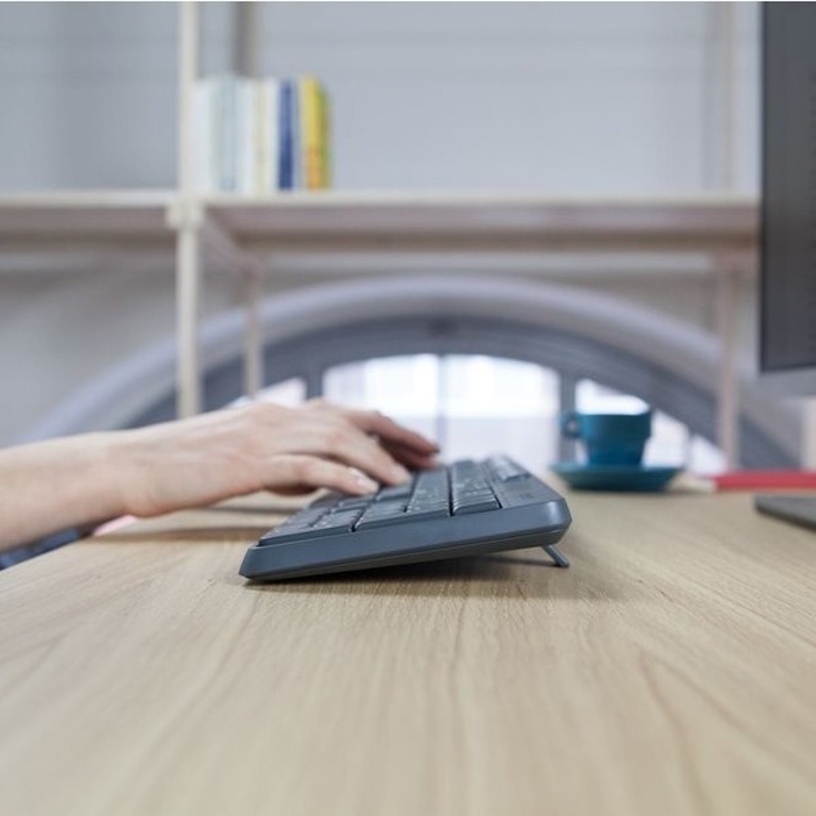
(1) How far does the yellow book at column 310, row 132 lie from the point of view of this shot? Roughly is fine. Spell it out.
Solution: two hundred seventy-one centimetres
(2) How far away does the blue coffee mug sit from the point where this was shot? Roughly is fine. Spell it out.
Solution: one hundred seventy-one centimetres
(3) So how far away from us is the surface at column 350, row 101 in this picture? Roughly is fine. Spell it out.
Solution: three hundred sixty-two centimetres
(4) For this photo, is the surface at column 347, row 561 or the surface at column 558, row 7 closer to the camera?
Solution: the surface at column 347, row 561
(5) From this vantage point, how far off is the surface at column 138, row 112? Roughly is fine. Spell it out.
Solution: three hundred sixty-one centimetres
